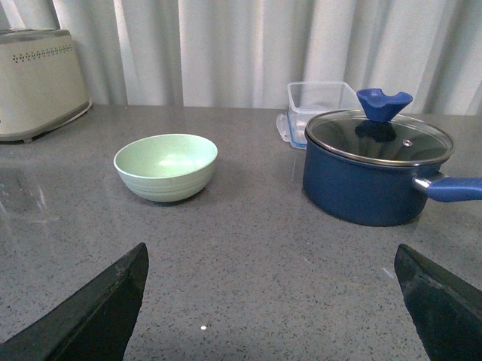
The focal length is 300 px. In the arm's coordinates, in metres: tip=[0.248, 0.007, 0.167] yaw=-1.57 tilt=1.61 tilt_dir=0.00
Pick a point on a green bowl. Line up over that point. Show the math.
Green bowl: pixel (166, 167)
Going straight down, the gripper lands: below the picture
Gap right in the picture ≈ -0.125 m
Gap up in the picture ≈ 0.332 m
Picture right, in the arm's axes = (cos(yaw), sin(yaw)) = (cos(-1.57), sin(-1.57)) = (0.001, -1.000)
Picture up, in the arm's axes = (-sin(yaw), cos(yaw)) = (1.000, 0.001)
Move = gap right * picture right + gap up * picture up = -0.125 * (0.001, -1.000) + 0.332 * (1.000, 0.001) = (0.332, 0.125) m
New position = tip + move = (0.248, 0.007) + (0.332, 0.125) = (0.580, 0.132) m
Distance to move = sqrt(0.332^2 + 0.125^2) = 0.355 m
Lined up already (within 0.02 m)? 0.355 >= 0.02, so no
